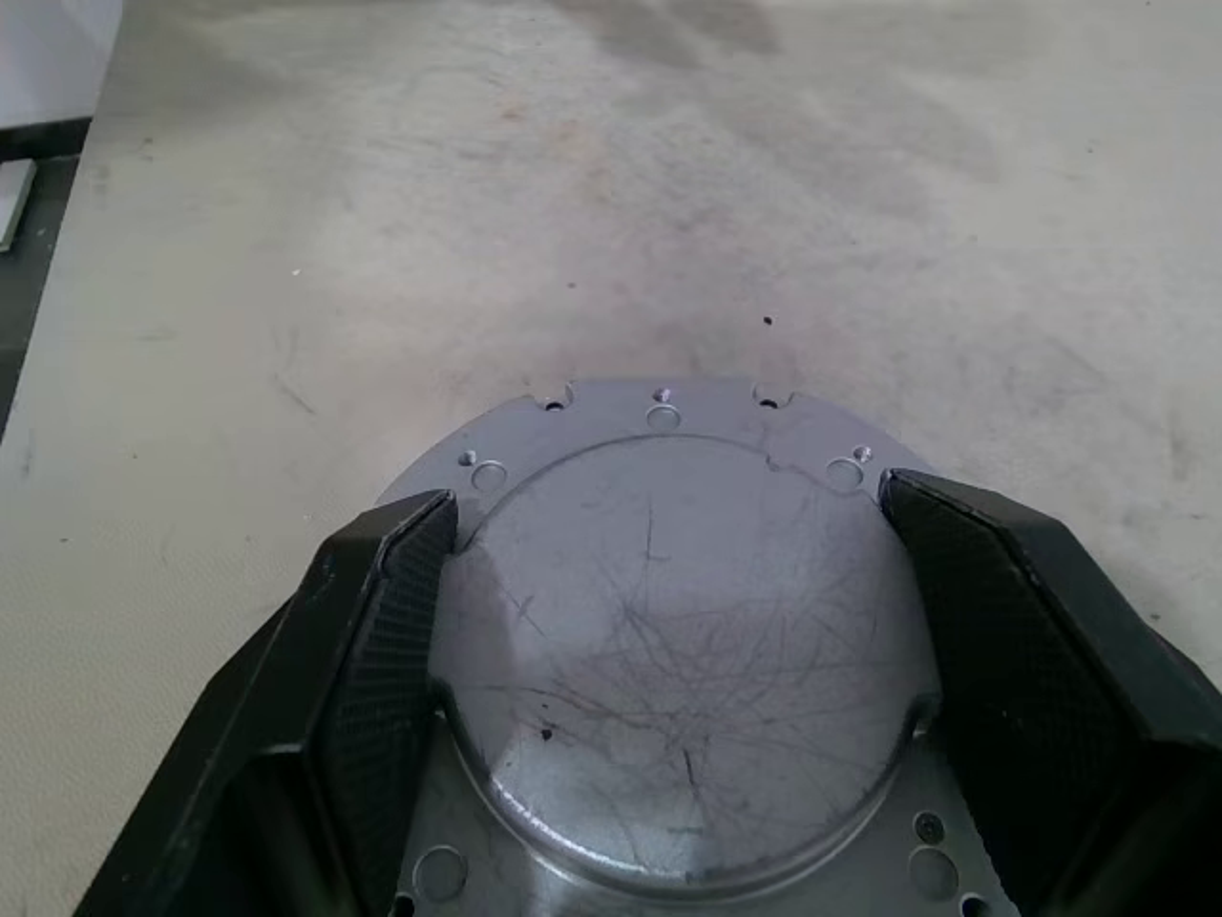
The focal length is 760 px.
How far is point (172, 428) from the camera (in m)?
0.145
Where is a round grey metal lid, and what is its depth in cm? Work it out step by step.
Position in the image: (684, 658)
Edges: (432, 652), (922, 621)
Size in pixels = sqrt((922 - 432)**2 + (652 - 621)**2) = 491 px
Actual size ~ 5.9 cm
Distance = focal length * actual size / size in pixels = 760 * 5.9 / 491 = 9.1 cm
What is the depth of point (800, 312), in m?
0.167
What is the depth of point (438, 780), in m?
0.082
